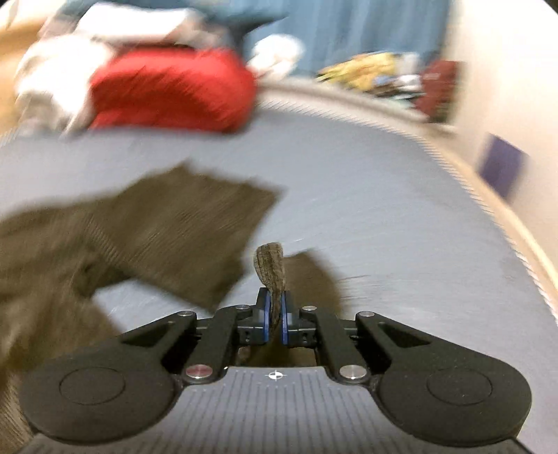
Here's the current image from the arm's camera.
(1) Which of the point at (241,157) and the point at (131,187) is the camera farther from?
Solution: The point at (241,157)
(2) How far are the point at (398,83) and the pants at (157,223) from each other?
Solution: 145.0 cm
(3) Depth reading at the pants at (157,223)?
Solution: 34.2 cm
